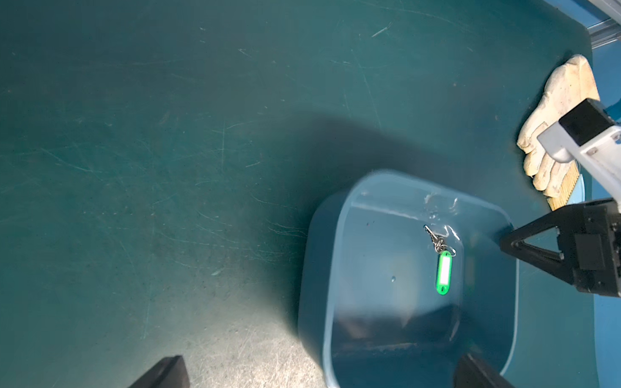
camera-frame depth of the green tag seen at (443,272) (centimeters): 32.9
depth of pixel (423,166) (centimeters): 32.1
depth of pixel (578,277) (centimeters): 23.3
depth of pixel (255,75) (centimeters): 23.4
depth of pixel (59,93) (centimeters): 18.0
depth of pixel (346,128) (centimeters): 27.4
